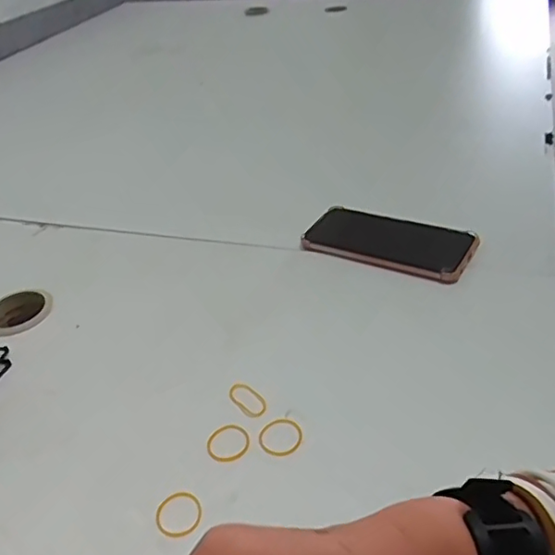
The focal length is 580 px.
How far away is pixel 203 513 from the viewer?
1.210 ft

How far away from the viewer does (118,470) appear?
0.404 metres

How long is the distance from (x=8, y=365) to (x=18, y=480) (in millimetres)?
124

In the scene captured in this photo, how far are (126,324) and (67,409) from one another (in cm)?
10.0

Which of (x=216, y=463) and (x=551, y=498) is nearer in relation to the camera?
(x=551, y=498)

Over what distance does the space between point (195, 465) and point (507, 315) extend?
294 mm

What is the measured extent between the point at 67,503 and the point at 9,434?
0.091 m

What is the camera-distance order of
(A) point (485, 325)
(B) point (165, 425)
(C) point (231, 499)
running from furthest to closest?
(A) point (485, 325)
(B) point (165, 425)
(C) point (231, 499)

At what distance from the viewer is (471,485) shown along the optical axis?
266 millimetres

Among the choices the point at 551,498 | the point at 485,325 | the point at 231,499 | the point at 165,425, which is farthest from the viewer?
the point at 485,325

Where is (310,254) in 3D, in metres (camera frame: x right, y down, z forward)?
(0.034, -0.023, 0.594)

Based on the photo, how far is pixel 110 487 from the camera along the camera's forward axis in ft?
1.289

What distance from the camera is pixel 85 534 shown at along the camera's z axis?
369mm

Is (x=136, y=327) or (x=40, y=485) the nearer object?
(x=40, y=485)

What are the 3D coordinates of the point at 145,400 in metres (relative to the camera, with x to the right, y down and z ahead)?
(-0.105, 0.098, 0.459)

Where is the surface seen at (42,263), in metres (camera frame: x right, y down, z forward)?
(-0.255, -0.016, 0.624)

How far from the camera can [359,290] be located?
1.846 feet

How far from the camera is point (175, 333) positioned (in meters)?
0.508

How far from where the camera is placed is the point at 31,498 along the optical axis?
395 mm

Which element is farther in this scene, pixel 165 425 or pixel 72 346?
pixel 72 346

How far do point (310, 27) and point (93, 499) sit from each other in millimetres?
1492

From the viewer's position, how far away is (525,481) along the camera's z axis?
0.278m

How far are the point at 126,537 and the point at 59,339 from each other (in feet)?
0.735
